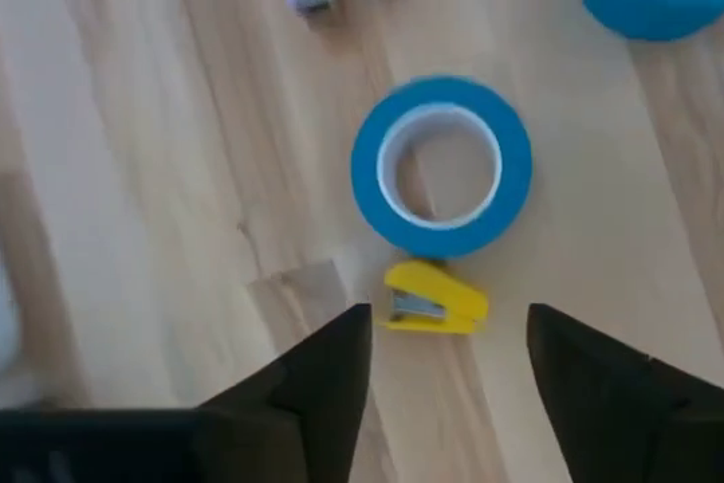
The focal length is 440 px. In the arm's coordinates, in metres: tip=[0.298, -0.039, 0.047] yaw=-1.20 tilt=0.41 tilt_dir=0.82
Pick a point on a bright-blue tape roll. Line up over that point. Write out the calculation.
Bright-blue tape roll: at (441, 101)
Going straight down, the gripper lands at: (465, 301)
Gap right in the image ≈ -0.007 m
Gap up in the image ≈ 0.067 m
Image right, in the arm's axes = (cos(yaw), sin(yaw)) = (cos(-1.20), sin(-1.20)) = (0.362, -0.932)
Image up, in the arm's axes = (-sin(yaw), cos(yaw)) = (0.932, 0.362)
Move = gap right × image right + gap up × image up = -0.007 × (0.362, -0.932) + 0.067 × (0.932, 0.362) = (0.060, 0.031) m
New position = tip + move = (0.298, -0.039) + (0.060, 0.031) = (0.358, -0.008) m
Length of the move = √(0.060² + 0.031²) = 0.068 m
Lined up before the move (within 0.02 m)? 0.068 ≥ 0.02, so no
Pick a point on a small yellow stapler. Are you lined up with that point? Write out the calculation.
Small yellow stapler: at (439, 306)
Going straight down, the gripper lands at: (465, 301)
Gap right in the image ≈ -0.009 m
Gap up in the image ≈ -0.002 m
Image right, in the arm's axes = (cos(yaw), sin(yaw)) = (cos(-1.20), sin(-1.20)) = (0.362, -0.932)
Image up, in the arm's axes = (-sin(yaw), cos(yaw)) = (0.932, 0.362)
Move = gap right × image right + gap up × image up = -0.009 × (0.362, -0.932) + (-0.002) × (0.932, 0.362) = (-0.005, 0.008) m
New position = tip + move = (0.298, -0.039) + (-0.005, 0.008) = (0.293, -0.031) m
Length of the move = √((-0.005)² + 0.008²) = 0.009 m
Lined up (within 0.02 m)? 0.009 < 0.02, so yes
